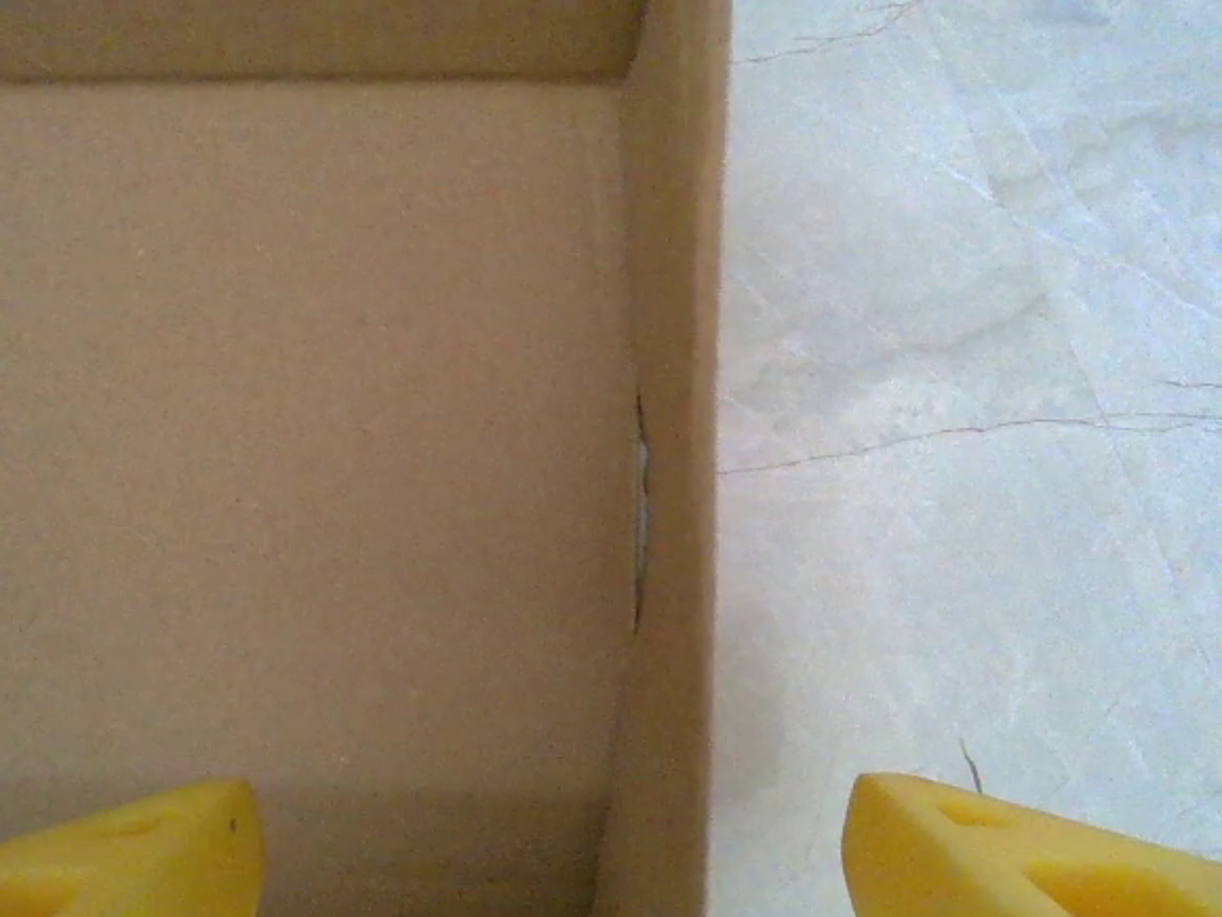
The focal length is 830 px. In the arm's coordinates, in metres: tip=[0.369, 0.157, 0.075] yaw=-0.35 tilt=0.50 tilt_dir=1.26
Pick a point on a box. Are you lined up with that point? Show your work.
Box: pixel (298, 317)
Going straight down, the gripper lands at: (556, 711)
Offset right in the image ≈ -0.048 m
Offset up in the image ≈ 0.074 m
Image right, in the arm's axes = (cos(yaw), sin(yaw)) = (cos(-0.35), sin(-0.35)) = (0.939, -0.343)
Image up, in the arm's axes = (-sin(yaw), cos(yaw)) = (0.343, 0.939)
Move = offset right · image right + offset up · image up = -0.048 · (0.939, -0.343) + 0.074 · (0.343, 0.939) = (-0.020, 0.086) m
Goal = tip + move = (0.369, 0.157) + (-0.020, 0.086) = (0.349, 0.243) m
Distance to move = √((-0.020)² + 0.086²) = 0.088 m
Lined up (within 0.02 m)? 0.088 ≥ 0.02, so no
